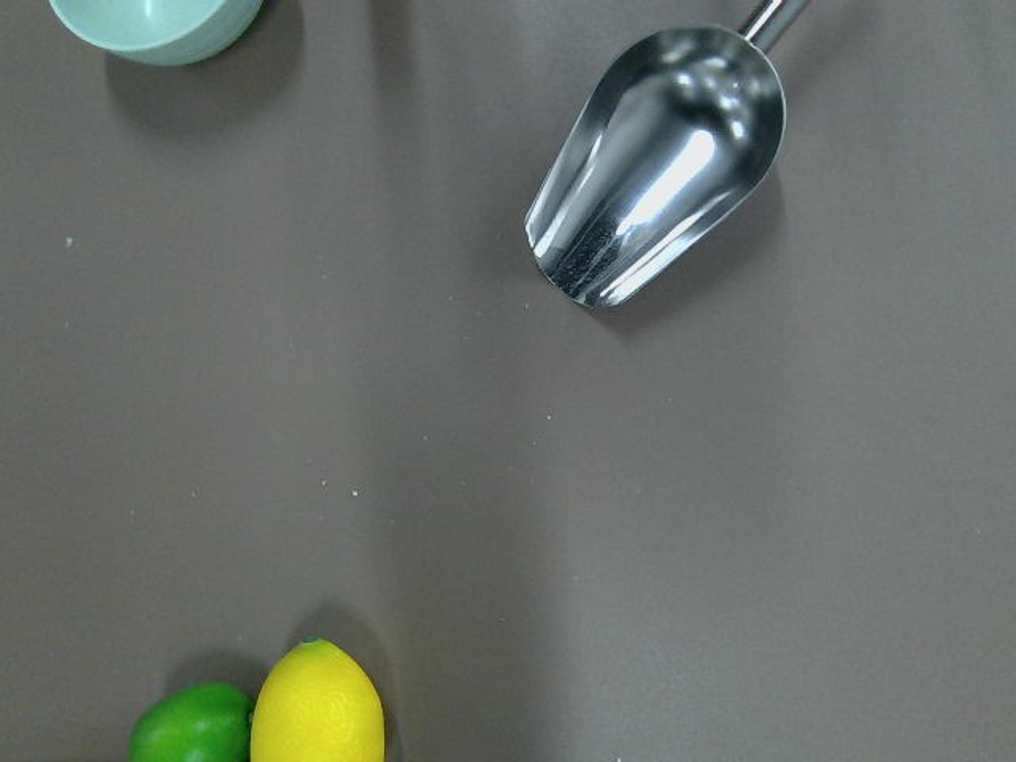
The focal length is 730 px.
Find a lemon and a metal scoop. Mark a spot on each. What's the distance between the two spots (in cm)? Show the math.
Lemon: pixel (319, 705), depth ≈ 35.9 cm
Metal scoop: pixel (675, 135), depth ≈ 38.2 cm
Gap in the image plane ≈ 33.8 cm
Depth gap = 38.2 − 35.9 = 2.3 cm
Total distance = √(gap in the image plane² + depth gap²) = √(33.8² + 2.3²) = 33.9 cm
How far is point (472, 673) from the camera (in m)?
0.401
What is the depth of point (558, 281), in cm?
40.3
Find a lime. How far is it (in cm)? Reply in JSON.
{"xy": [199, 723], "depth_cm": 37.8}
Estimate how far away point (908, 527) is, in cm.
37.1
